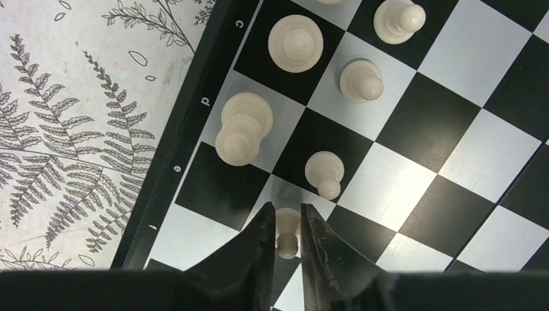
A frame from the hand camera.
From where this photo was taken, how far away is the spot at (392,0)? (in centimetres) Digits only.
12.5
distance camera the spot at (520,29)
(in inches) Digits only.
5.2
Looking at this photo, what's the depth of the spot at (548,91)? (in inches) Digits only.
5.4
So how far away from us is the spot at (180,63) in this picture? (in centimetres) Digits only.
15.6
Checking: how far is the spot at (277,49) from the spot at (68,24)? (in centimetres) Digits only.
8.9
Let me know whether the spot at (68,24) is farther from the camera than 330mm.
No
